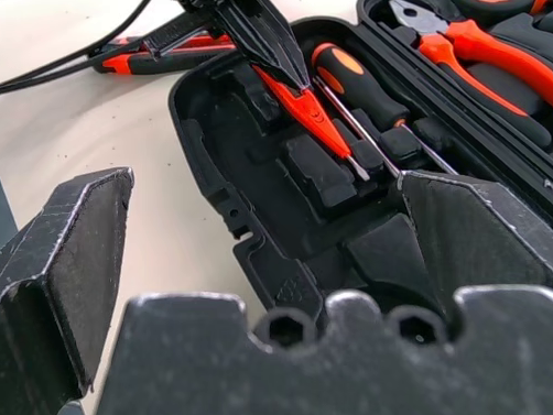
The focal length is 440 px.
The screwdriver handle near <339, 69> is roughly 23 mm across.
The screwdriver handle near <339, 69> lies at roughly 280 mm from the camera.
